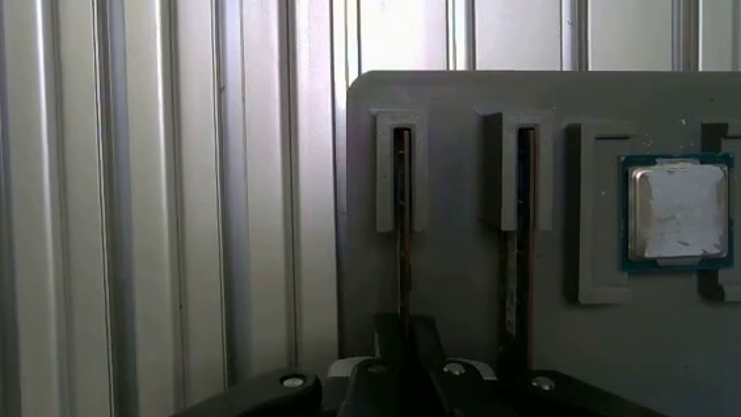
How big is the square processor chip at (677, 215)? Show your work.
Physical span ~ 3.6 cm
Endpoints: (677, 155), (677, 269)
Span in pixels = 269 - 155 = 114 px
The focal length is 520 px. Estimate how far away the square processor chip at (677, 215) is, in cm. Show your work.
Distance from the camera = focal length * physical span / span in pixels = 520 * 3.6 / 114 = 16.4 cm
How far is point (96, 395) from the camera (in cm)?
17.7
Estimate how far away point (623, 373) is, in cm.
17.3
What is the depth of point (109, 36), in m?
0.173
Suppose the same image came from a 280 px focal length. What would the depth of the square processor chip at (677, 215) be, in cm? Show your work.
Distance from the camera = focal length * physical span / span in pixels = 280 * 3.6 / 114 = 8.8 cm
